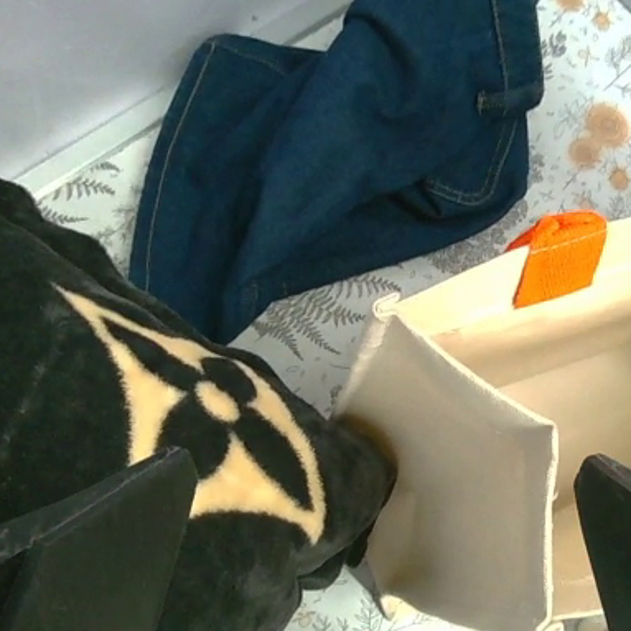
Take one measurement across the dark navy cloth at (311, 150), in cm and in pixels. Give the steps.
Physical span: about 33.6 cm
Edge pixels: (137, 226), (539, 51)
Span in pixels = sqrt((539 - 137)^2 + (226 - 51)^2) = 438 px
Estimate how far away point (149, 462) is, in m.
0.132
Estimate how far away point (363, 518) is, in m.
0.353
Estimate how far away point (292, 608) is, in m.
0.341
